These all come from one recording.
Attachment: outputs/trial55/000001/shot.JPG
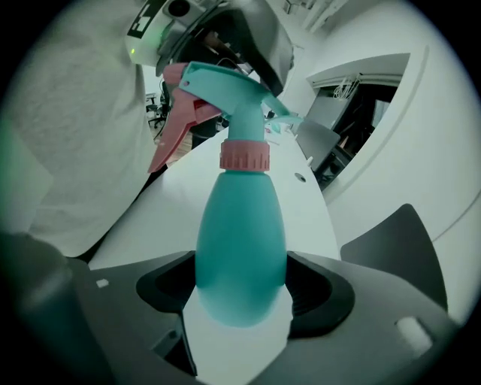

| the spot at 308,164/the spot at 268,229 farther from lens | The spot at 308,164 |
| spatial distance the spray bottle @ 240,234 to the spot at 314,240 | 34.8 cm |
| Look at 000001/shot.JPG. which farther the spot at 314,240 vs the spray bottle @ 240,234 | The spot at 314,240 |
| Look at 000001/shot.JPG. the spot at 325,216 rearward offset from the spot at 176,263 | 32.7 cm |
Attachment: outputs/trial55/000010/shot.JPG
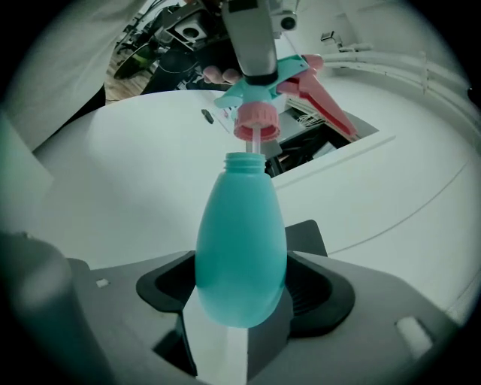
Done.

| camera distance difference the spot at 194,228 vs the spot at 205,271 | 19.2 cm |
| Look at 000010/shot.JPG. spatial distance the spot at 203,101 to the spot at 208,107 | 4.8 cm |
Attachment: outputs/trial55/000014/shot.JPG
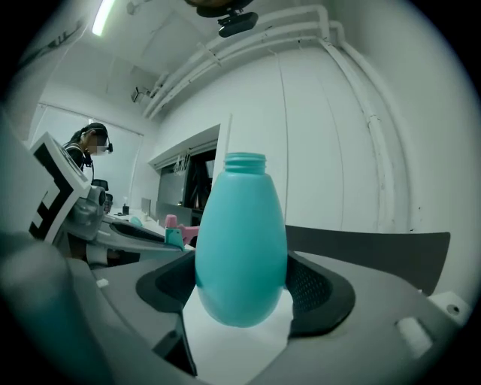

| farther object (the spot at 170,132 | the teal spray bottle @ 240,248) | The spot at 170,132 |
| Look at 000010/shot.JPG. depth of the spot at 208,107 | 66.2 cm |
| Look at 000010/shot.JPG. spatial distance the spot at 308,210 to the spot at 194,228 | 60.1 cm |
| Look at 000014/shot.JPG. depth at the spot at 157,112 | 276.0 cm |
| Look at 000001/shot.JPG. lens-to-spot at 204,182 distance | 32.7 cm |
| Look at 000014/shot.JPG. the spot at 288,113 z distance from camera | 71.6 cm |
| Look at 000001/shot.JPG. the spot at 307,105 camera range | 242.2 cm |
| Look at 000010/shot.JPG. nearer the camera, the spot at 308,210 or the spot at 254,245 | The spot at 254,245 |
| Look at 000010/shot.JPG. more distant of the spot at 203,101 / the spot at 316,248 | The spot at 203,101 |
